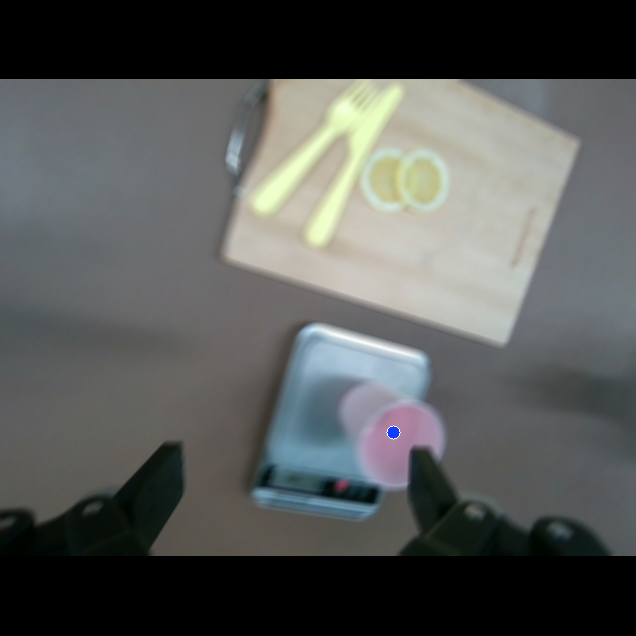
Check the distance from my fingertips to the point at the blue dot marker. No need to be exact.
About 7in straight-line.
